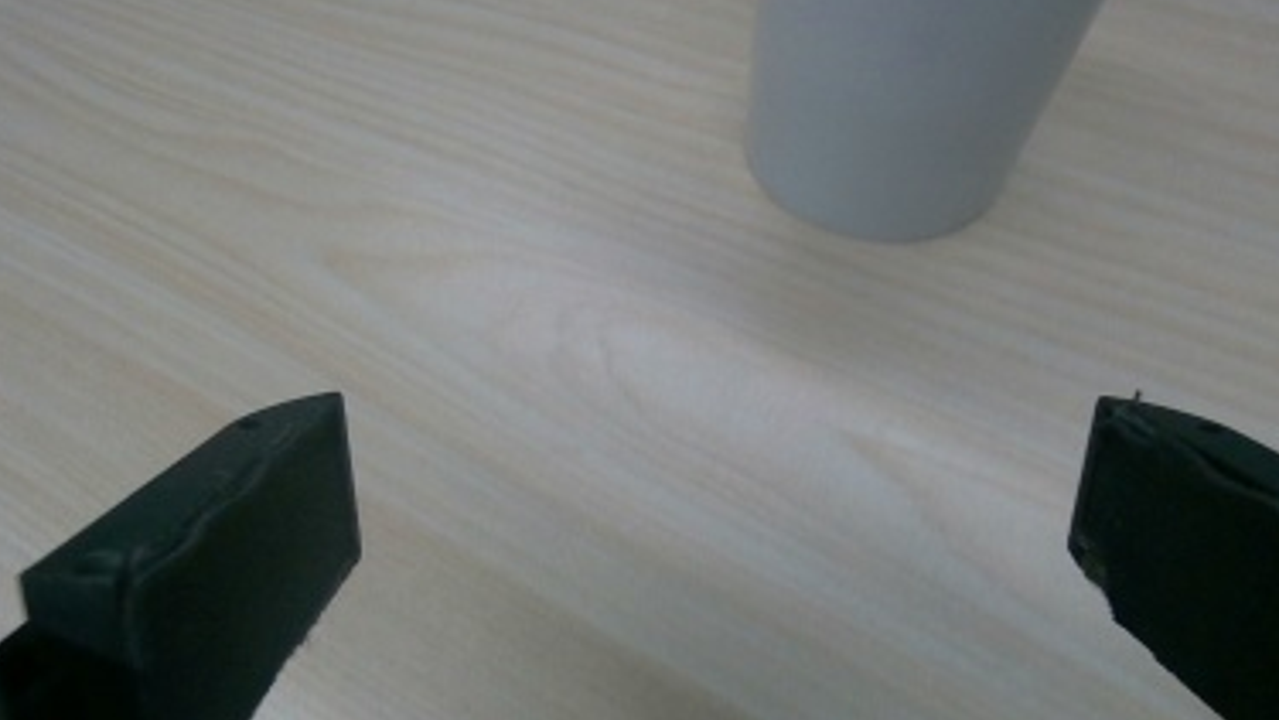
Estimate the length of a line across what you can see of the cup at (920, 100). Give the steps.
Physical size: about 7.8 cm
Opposite edges: (748, 100), (1048, 100)
Size in the image = 1048 - 748 = 300 px
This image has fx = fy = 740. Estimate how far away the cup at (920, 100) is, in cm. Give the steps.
Depth = focal length * physical size / size in the image = 740 * 7.8 / 300 = 19.2 cm
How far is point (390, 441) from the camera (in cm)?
18.9
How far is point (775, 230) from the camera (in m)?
0.221
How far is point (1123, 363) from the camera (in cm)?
19.4
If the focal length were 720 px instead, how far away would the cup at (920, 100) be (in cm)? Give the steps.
Depth = focal length * physical size / size in the image = 720 * 7.8 / 300 = 18.7 cm
